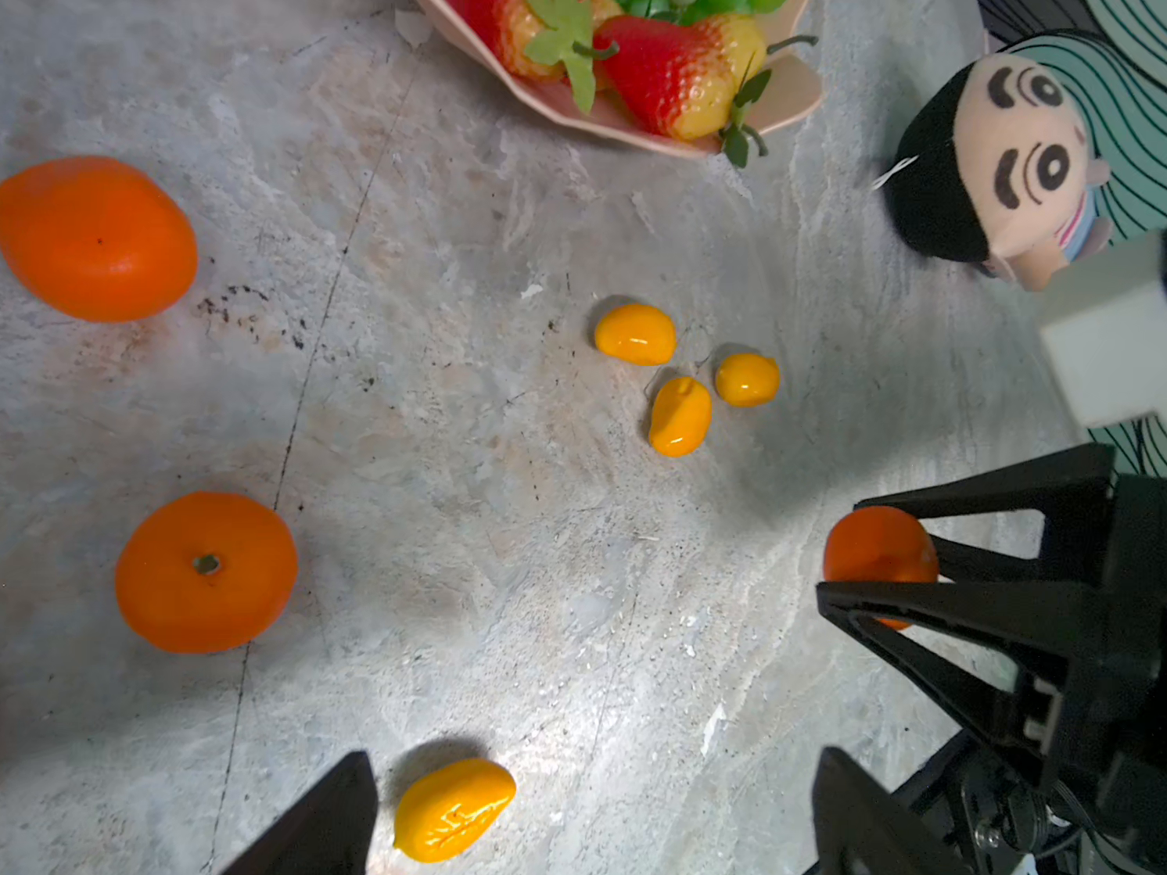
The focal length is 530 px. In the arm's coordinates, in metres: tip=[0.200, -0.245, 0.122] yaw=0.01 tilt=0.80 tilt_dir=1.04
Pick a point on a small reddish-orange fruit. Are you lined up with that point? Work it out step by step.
Small reddish-orange fruit: at (93, 233)
Going straight down, the gripper lands at: (450, 673)
Offset right in the image ≈ -0.106 m
Offset up in the image ≈ 0.116 m
Image right, in the arm's axes = (cos(yaw), sin(yaw)) = (cos(0.01), sin(0.01)) = (1.000, 0.010)
Image up, in the arm's axes = (-sin(yaw), cos(yaw)) = (-0.010, 1.000)
Move = offset right × image right + offset up × image up = -0.106 × (1.000, 0.010) + 0.116 × (-0.010, 1.000) = (-0.107, 0.115) m
Goal = tip + move = (0.200, -0.245) + (-0.107, 0.115) = (0.093, -0.130) m
Distance to move = √((-0.107)² + 0.115²) = 0.157 m
Lined up (within 0.02 m)? 0.157 ≥ 0.02, so no
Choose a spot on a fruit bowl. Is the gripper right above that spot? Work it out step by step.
Fruit bowl: at (791, 96)
Going straight down, the gripper lands at: (450, 673)
Offset right in the image ≈ 0.124 m
Offset up in the image ≈ 0.231 m
Image right, in the arm's axes = (cos(yaw), sin(yaw)) = (cos(0.01), sin(0.01)) = (1.000, 0.010)
Image up, in the arm's axes = (-sin(yaw), cos(yaw)) = (-0.010, 1.000)
Move = offset right × image right + offset up × image up = 0.124 × (1.000, 0.010) + 0.231 × (-0.010, 1.000) = (0.122, 0.232) m
Goal = tip + move = (0.200, -0.245) + (0.122, 0.232) = (0.322, -0.013) m
Distance to move = √(0.122² + 0.232²) = 0.262 m
Lined up (within 0.02 m)? 0.262 ≥ 0.02, so no
